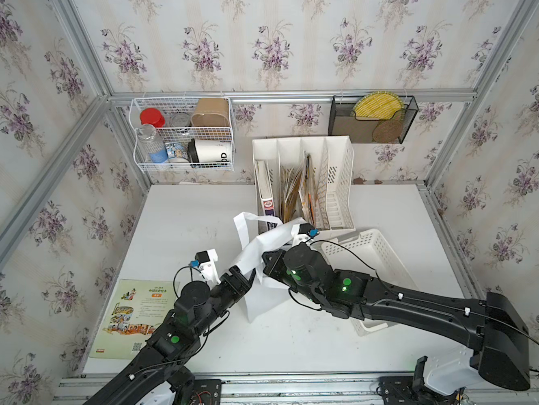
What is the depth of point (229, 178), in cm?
125.7
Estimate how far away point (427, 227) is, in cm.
109.9
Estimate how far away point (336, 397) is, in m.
0.76
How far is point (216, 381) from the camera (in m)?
0.76
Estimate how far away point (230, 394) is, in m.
0.76
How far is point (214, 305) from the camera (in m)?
0.64
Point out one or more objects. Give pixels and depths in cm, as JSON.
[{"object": "colourful human history book", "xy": [307, 180], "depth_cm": 92.3}, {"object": "white plastic file organizer", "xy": [311, 177], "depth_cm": 90.2}]
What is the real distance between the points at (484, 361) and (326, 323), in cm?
48.2
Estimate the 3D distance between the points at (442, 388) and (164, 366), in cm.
55.2
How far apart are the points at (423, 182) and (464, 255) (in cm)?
34.8
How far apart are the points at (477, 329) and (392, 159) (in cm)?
87.2
